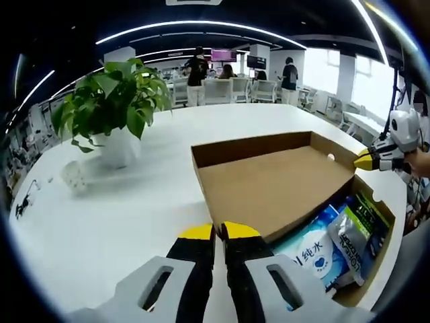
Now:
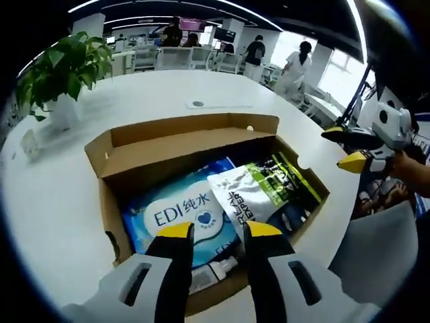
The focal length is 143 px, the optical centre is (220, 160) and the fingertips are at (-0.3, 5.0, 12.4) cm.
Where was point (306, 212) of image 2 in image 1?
[381, 239]
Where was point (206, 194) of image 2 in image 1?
[319, 241]
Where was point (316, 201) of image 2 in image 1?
[387, 227]
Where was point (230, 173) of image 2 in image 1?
[337, 220]
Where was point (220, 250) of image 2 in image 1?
[329, 285]
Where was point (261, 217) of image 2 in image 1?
[360, 250]
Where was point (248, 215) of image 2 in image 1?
[353, 252]
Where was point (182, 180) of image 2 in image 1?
[298, 233]
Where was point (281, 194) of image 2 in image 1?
[368, 228]
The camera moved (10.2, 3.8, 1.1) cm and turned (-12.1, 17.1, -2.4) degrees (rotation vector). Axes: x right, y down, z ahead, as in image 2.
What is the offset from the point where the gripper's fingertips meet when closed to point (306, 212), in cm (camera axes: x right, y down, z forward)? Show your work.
In image 1: (381, 239)
Lens distortion: too large to triangulate
Estimated depth ≈ 17.1 cm
Right of the camera ≈ 12.6 cm
Down from the camera ≈ 7.6 cm
From the fingertips = (right, down, depth) − fingertips = (12.6, 7.6, 17.1) − (-0.3, 5.0, 12.4) = (12.9, 2.6, 4.7) cm
Between the fingers? no
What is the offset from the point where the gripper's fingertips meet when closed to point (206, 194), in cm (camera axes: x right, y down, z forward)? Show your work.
In image 1: (319, 241)
Lens distortion: too large to triangulate
Estimated depth ≈ 18.0 cm
Right of the camera = (x − centre x) × depth / focal length = (206 − 220) × 18.0 / 143 = -1.8 cm
Down from the camera = (y − centre y) × depth / focal length = (194 − 160) × 18.0 / 143 = 4.3 cm
From the fingertips = (right, down, depth) − fingertips = (-1.8, 4.3, 18.0) − (-0.3, 5.0, 12.4) = (-1.5, -0.7, 5.6) cm
Between the fingers? no
